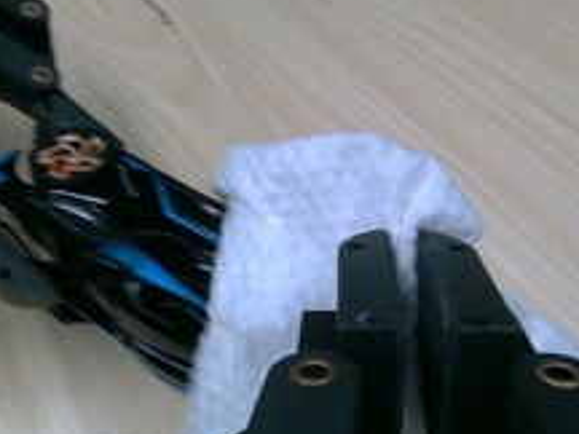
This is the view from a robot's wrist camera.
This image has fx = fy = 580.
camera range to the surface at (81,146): 6.5 inches.
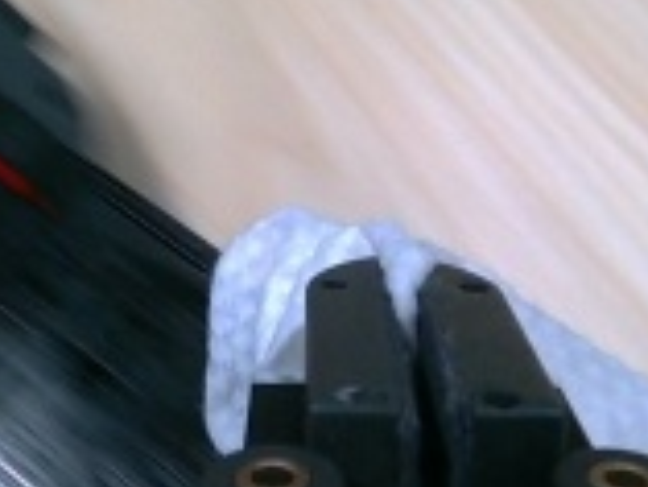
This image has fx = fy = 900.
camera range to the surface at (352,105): 7.2 inches.
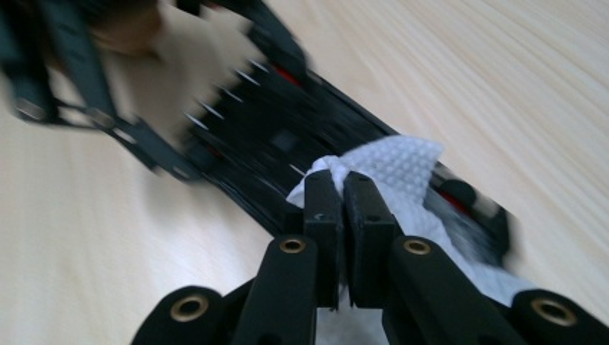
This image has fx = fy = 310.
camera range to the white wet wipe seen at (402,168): 3.9 inches.
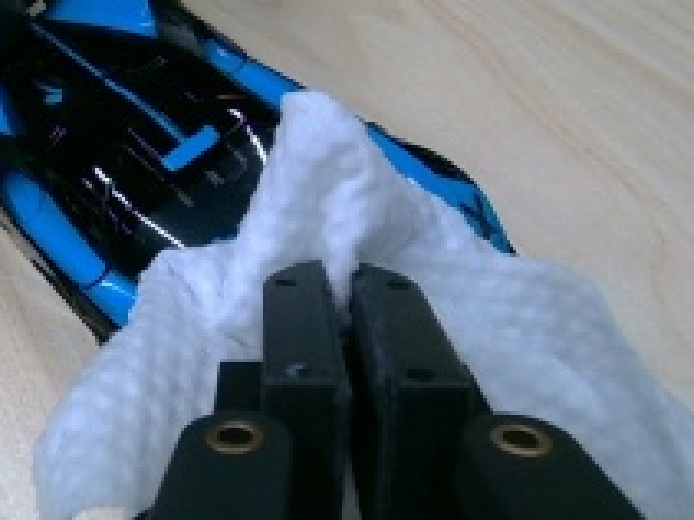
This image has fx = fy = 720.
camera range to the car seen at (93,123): 5.7 inches.
